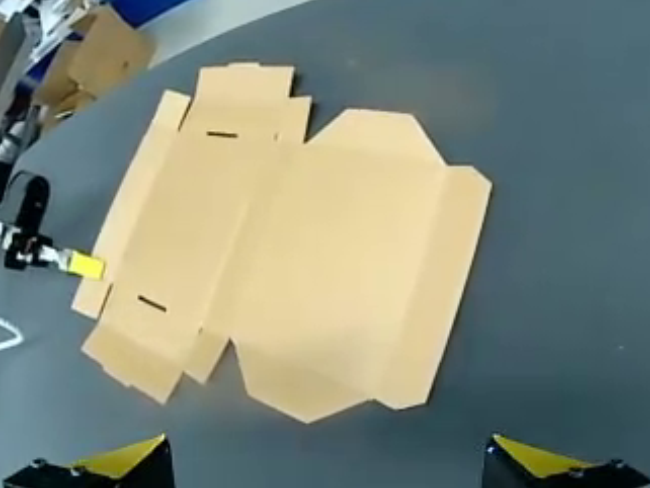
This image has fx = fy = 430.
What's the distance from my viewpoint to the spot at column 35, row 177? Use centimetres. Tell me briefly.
Estimated at 41.6 cm.
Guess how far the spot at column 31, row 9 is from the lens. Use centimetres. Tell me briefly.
262.0 cm from the camera.
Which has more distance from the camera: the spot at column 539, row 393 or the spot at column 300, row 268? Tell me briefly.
the spot at column 300, row 268
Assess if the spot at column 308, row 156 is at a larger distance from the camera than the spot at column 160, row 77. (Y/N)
N
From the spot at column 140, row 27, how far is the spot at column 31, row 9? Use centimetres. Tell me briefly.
I get 161.3 cm.
